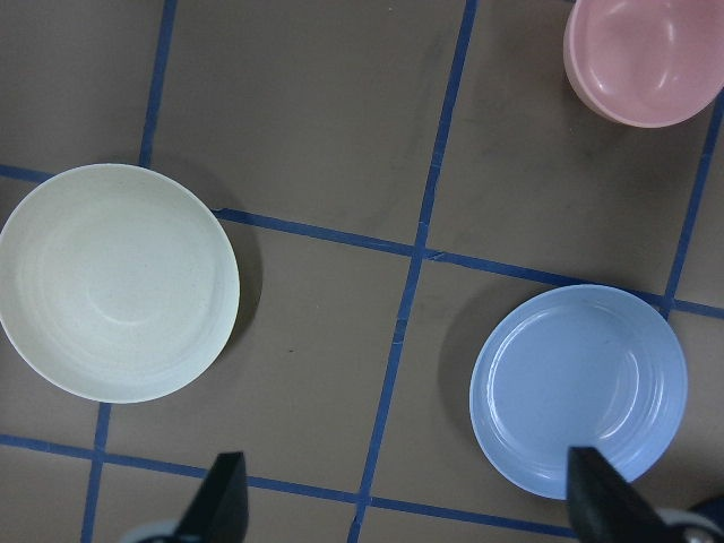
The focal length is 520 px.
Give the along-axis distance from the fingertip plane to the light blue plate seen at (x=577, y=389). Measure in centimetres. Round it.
Approx. 32 cm
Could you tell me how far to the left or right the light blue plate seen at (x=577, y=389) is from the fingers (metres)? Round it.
0.19 m to the right
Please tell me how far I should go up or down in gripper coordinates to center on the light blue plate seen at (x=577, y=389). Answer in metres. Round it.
0.08 m down
